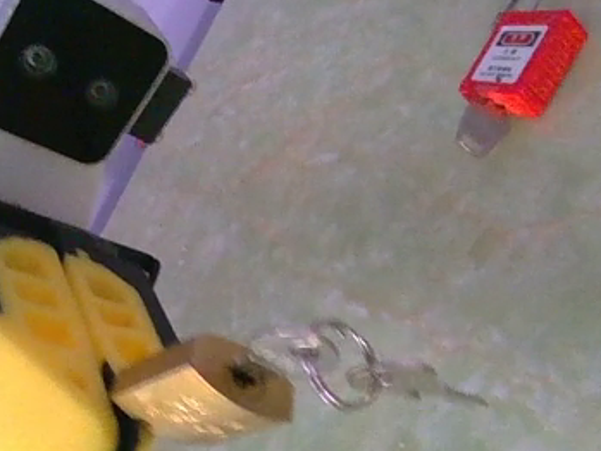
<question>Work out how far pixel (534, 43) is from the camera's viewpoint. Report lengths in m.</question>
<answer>0.320 meters</answer>
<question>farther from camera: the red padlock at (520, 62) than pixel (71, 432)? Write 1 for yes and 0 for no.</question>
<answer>1</answer>
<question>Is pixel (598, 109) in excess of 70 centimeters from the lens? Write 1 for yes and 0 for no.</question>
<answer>0</answer>
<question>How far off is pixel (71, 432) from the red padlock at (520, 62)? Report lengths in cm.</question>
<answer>27.1 centimeters</answer>
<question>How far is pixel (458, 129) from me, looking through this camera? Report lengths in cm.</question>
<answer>34.5 centimeters</answer>
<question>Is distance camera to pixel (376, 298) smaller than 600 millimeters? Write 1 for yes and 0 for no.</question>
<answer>1</answer>
